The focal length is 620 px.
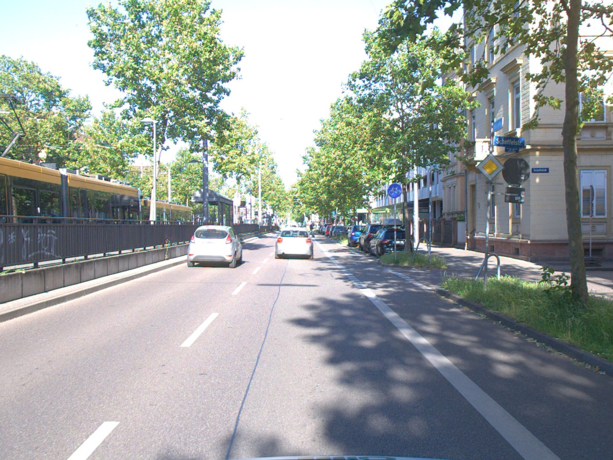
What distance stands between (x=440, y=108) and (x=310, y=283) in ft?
38.0

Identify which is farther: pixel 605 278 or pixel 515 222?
pixel 515 222

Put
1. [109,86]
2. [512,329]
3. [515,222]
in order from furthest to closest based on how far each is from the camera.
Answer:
[515,222]
[109,86]
[512,329]

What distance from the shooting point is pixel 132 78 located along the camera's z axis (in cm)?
2334

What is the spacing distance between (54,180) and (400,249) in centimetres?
1393

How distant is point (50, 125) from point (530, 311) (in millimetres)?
57184

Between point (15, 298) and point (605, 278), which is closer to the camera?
point (15, 298)

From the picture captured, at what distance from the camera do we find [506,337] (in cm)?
887

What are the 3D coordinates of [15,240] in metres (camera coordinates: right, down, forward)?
(-5.26, 0.18, 11.23)

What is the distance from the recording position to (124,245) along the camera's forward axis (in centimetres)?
1816

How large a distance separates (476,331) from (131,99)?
66.2ft

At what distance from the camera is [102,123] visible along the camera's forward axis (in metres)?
57.1

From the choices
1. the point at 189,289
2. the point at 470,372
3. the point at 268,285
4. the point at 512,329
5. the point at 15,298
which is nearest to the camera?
the point at 470,372

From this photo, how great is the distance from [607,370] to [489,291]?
18.0 ft

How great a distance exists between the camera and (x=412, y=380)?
20.8 ft

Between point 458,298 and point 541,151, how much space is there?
14363 mm

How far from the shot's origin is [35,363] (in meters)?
6.84

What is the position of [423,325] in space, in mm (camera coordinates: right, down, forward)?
(1858, 1440, 9789)

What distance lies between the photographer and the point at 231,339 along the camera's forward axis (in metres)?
8.31

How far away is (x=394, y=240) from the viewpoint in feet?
97.7

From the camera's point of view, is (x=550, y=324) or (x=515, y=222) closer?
(x=550, y=324)

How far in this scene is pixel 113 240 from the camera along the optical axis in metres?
17.1

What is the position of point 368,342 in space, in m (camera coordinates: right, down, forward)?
(0.84, 1.44, 8.33)
